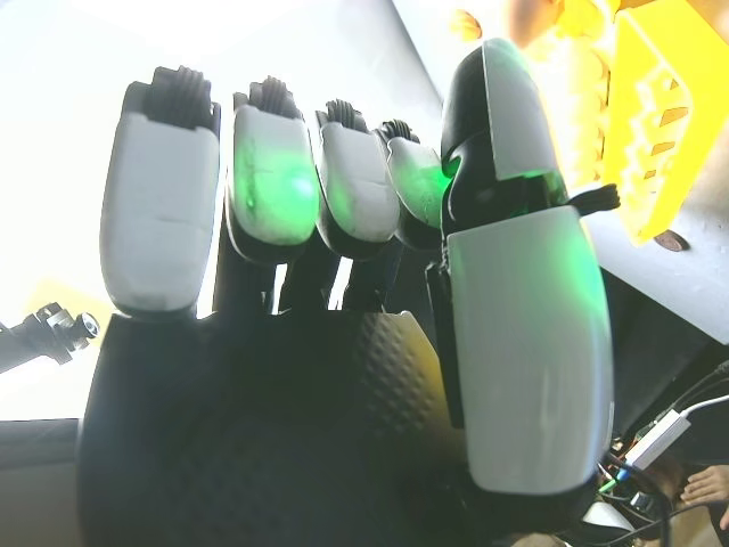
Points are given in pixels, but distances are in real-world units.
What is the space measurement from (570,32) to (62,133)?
1.685 feet

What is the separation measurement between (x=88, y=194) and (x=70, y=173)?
29 millimetres

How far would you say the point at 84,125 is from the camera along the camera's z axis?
39.8cm

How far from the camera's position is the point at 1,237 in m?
0.394

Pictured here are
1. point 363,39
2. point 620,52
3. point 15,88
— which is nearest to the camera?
point 620,52

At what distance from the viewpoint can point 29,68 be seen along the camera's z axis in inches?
13.60

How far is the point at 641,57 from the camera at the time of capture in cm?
23.6

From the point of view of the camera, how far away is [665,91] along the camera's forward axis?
0.756 ft

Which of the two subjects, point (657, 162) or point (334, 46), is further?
point (334, 46)

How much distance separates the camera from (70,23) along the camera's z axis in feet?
1.139

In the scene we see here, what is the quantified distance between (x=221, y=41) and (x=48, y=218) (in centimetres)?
30.0

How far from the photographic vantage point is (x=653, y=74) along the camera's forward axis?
0.234 m

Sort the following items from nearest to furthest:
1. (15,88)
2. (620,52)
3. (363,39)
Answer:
(620,52)
(15,88)
(363,39)

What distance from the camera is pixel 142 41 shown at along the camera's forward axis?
15.13 inches

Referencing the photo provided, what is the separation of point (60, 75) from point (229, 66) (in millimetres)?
176

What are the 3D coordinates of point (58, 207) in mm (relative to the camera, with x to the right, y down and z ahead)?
(-377, -93, 423)

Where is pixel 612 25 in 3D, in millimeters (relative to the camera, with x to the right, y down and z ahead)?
(166, -175, 233)

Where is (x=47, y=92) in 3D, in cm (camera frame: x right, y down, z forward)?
(-34.3, -20.4, 36.6)

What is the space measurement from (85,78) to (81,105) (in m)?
0.030

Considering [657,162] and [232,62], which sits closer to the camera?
[657,162]

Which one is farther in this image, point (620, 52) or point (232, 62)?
point (232, 62)

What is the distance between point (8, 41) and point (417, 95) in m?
0.510

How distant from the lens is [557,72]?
285 mm
